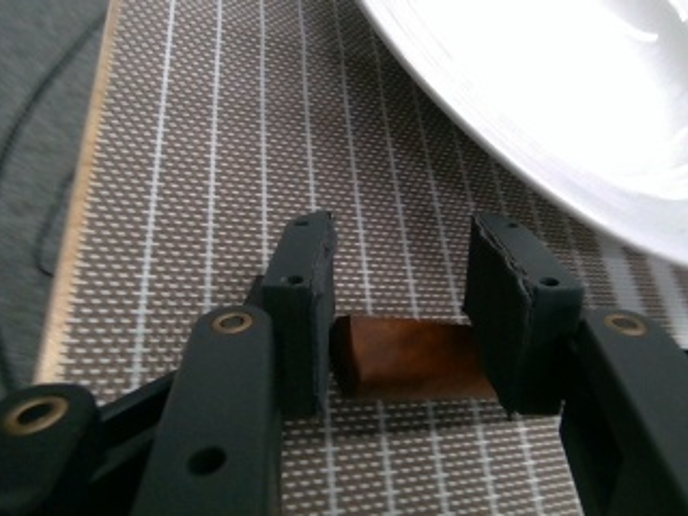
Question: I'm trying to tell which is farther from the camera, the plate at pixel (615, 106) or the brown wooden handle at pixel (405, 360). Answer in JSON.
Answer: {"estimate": "plate"}

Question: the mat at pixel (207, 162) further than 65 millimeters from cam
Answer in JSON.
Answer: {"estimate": true}

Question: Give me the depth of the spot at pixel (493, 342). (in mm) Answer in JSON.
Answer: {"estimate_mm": 86}

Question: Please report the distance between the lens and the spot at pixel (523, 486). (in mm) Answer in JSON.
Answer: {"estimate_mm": 108}

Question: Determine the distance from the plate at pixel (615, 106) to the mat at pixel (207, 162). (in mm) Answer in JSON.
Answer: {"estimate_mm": 163}

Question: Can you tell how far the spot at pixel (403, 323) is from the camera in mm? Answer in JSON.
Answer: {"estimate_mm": 92}

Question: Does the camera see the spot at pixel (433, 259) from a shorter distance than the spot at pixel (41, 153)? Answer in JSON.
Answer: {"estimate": true}

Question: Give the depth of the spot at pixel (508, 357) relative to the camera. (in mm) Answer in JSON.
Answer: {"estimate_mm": 79}

